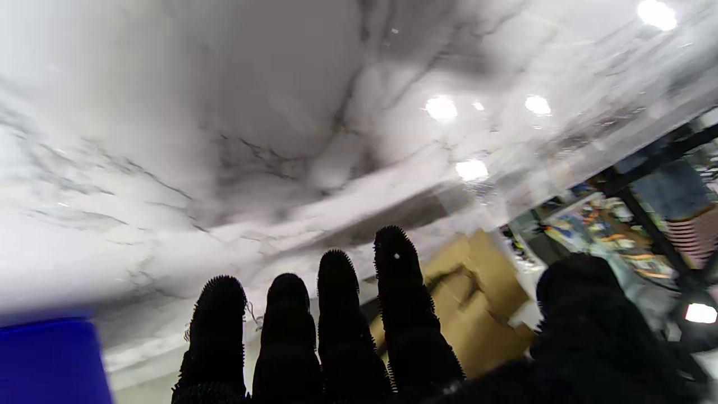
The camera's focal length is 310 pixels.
Of the spot at (56, 108) and the spot at (690, 55), the one in front from the camera's view is the spot at (56, 108).
Relative to the camera, the spot at (383, 28) sits at a depth of 93 mm.
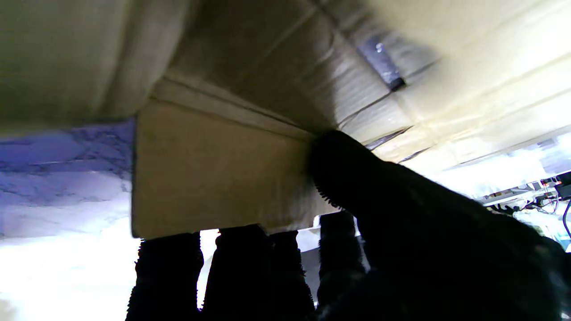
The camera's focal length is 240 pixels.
Of the spot at (534, 42) and the spot at (402, 125), the one in front from the camera's view is the spot at (534, 42).
Relative to the camera, the spot at (314, 103) sits at a depth of 73 mm.
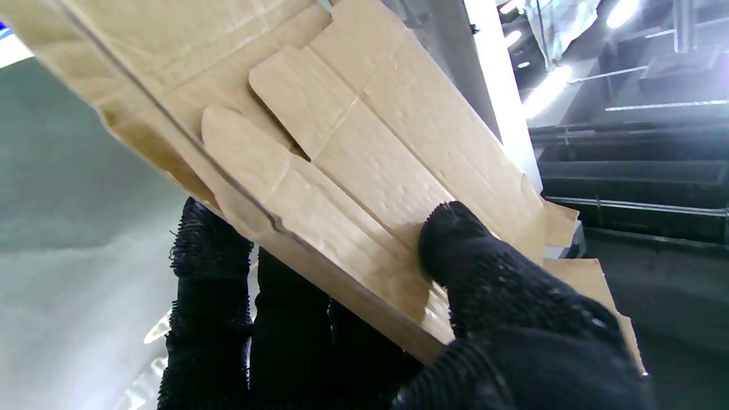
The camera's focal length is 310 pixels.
Of the spot at (614, 154) and the spot at (692, 191), the one in front from the camera's view is the spot at (692, 191).
Relative to the camera, the spot at (33, 328) sits at a depth of 429 mm.
